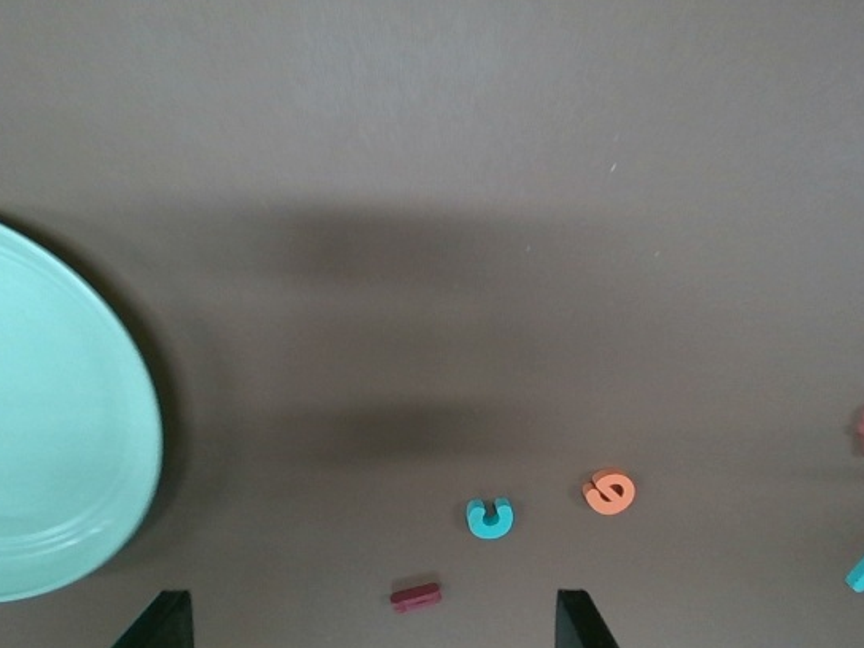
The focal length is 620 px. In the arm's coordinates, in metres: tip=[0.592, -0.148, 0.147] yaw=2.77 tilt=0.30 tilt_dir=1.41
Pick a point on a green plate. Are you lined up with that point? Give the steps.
Green plate: pixel (13, 413)
Where the gripper would land: (372, 380)
Error right in the image ≈ -0.174 m
Error up in the image ≈ -0.006 m
Image right, in the arm's axes = (cos(yaw), sin(yaw)) = (cos(2.77), sin(2.77)) = (-0.932, 0.363)
Image up, in the arm's axes = (-sin(yaw), cos(yaw)) = (-0.363, -0.932)
Move = error right × image right + error up × image up = -0.174 × (-0.932, 0.363) + (-0.006) × (-0.363, -0.932) = (0.164, -0.058) m
New position = tip + move = (0.592, -0.148) + (0.164, -0.058) = (0.756, -0.206) m
Length of the move = √(0.164² + (-0.058)²) = 0.174 m
Lined up (within 0.02 m)? 0.174 ≥ 0.02, so no
